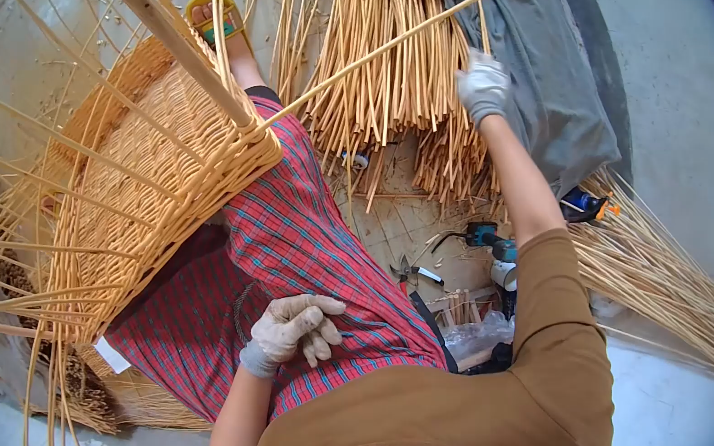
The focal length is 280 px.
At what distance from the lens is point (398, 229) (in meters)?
0.775

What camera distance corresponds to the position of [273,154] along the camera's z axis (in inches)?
11.95

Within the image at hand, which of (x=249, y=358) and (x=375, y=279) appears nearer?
(x=249, y=358)

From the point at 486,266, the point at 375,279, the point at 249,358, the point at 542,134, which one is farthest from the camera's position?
the point at 486,266

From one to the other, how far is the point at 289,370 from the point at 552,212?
0.464 metres

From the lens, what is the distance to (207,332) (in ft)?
1.436

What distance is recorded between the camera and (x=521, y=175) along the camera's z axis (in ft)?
1.154

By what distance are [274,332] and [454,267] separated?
2.170ft

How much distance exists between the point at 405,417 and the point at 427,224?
24.69 inches

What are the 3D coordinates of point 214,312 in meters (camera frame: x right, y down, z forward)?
(-0.273, 0.173, 0.472)

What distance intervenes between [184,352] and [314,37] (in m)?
0.756

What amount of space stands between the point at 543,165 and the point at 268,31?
832 millimetres

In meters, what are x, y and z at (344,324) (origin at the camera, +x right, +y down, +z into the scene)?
(-0.017, 0.137, 0.362)

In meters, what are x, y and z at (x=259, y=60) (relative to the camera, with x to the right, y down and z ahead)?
(-0.239, -0.409, 0.585)

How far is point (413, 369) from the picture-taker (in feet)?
0.888

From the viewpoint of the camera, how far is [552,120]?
58.8 centimetres

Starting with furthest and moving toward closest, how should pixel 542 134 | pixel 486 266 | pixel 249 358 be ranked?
1. pixel 486 266
2. pixel 542 134
3. pixel 249 358

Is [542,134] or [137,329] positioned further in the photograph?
[542,134]

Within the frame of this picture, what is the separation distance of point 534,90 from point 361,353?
0.699 m

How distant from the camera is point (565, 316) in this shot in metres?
0.207

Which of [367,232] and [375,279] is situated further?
[367,232]

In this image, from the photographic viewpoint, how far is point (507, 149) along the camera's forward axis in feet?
1.223

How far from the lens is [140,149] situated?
1.354 ft
